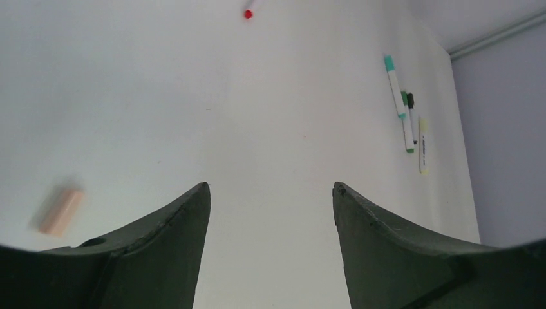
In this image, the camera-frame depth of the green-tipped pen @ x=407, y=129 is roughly 51.3 cm.
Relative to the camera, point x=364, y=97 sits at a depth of 44.9 cm.
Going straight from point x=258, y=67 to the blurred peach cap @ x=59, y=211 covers 22.9 cm.
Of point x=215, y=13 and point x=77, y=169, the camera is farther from point x=215, y=13.
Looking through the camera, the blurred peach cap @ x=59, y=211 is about 17.6 cm away.
